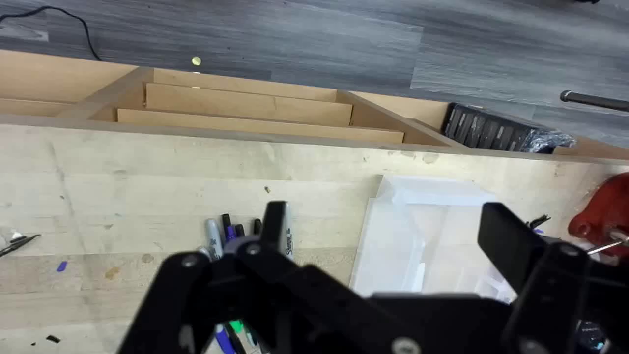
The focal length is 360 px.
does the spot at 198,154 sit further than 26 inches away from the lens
No
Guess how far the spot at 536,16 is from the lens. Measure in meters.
1.509 meters
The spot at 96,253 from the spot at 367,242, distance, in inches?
12.5 inches
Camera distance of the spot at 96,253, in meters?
0.387 meters
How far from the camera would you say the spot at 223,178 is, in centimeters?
39.5 centimeters
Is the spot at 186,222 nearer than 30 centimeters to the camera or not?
No
